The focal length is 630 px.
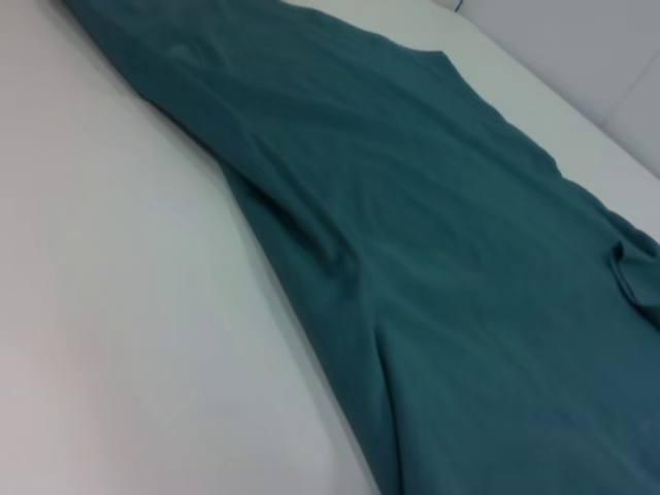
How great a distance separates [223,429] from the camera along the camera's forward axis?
0.233m

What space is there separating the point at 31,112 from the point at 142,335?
156 mm

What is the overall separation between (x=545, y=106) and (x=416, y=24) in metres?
0.229

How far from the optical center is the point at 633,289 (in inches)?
20.27

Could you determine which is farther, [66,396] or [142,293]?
[142,293]

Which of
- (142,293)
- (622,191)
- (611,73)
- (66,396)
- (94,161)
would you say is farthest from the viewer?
(611,73)

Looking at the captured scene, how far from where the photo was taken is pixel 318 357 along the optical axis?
285 millimetres

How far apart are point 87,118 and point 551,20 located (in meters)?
0.956

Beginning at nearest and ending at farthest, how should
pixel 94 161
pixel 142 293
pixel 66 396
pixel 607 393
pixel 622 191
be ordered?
1. pixel 66 396
2. pixel 142 293
3. pixel 94 161
4. pixel 607 393
5. pixel 622 191

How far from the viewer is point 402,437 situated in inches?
10.23

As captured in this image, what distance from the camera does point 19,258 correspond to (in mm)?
249

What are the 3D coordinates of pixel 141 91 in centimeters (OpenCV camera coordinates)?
(-11.3, -10.1, 39.6)

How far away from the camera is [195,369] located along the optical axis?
24.8 cm

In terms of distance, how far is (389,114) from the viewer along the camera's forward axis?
580 mm

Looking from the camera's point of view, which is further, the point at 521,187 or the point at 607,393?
the point at 521,187

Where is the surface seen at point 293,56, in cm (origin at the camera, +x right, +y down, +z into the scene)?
(-2.8, -18.2, 58.5)

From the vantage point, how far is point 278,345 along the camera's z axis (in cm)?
28.0

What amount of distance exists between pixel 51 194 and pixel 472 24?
1.078 m

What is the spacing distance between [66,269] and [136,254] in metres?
0.034

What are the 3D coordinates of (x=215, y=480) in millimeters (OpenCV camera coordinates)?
(-37, 77, 215)

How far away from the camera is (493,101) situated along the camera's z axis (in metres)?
0.819

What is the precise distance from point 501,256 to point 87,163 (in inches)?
11.29

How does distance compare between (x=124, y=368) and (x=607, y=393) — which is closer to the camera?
(x=124, y=368)
